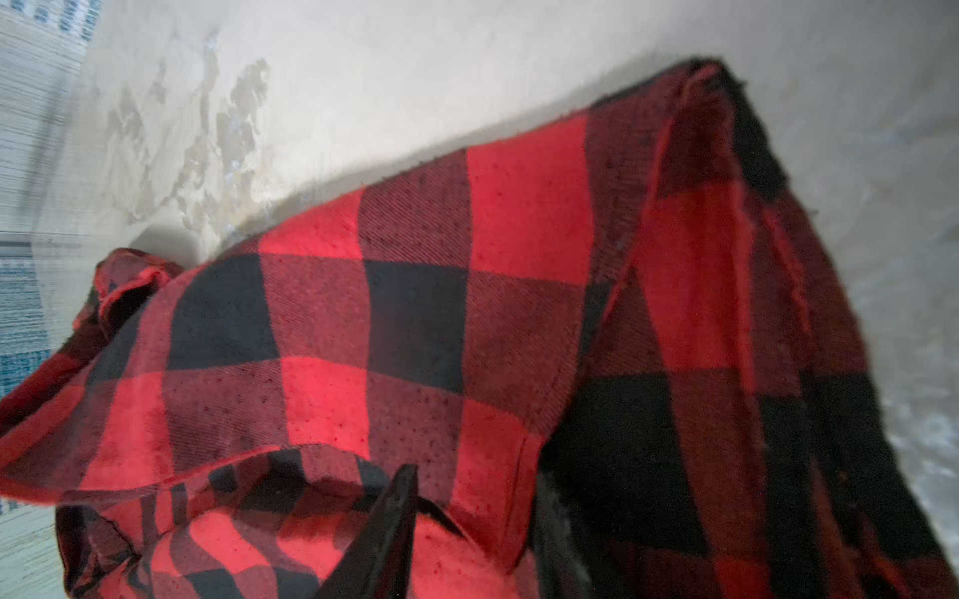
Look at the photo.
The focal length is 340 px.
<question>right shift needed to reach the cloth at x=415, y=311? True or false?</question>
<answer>False</answer>
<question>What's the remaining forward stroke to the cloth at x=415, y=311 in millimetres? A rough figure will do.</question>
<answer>27 millimetres</answer>
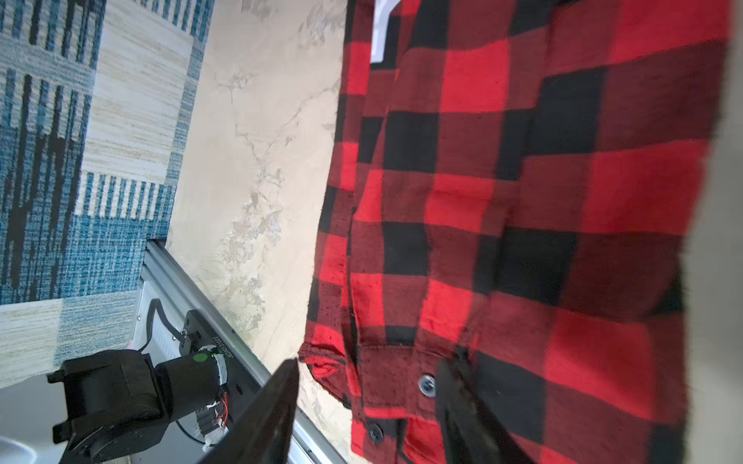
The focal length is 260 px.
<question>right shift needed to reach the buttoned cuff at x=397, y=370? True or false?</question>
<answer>True</answer>
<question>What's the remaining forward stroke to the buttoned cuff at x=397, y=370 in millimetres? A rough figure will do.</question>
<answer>58 millimetres</answer>
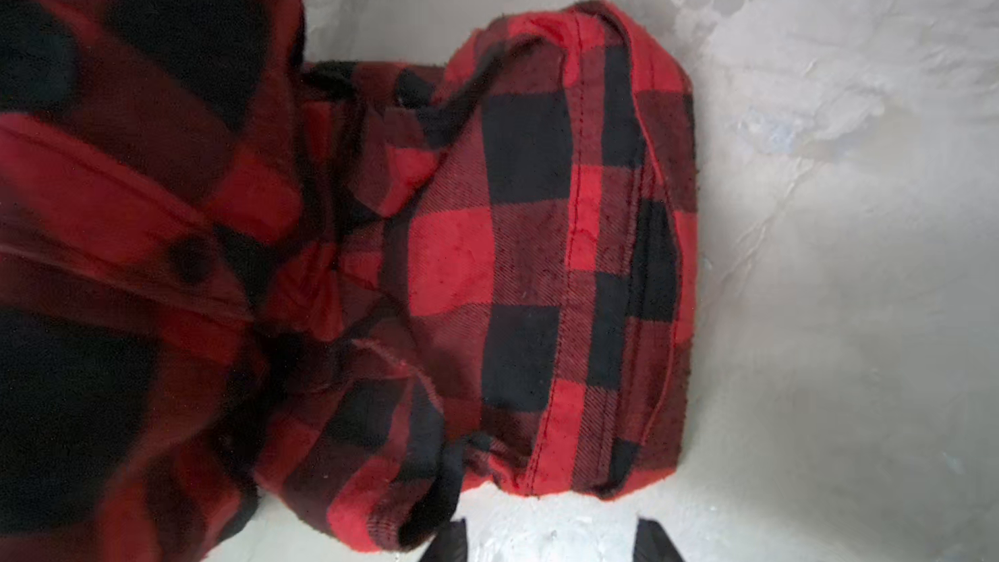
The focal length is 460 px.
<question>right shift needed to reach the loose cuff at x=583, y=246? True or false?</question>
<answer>True</answer>
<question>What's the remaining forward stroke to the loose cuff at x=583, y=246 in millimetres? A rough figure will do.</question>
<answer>82 millimetres</answer>
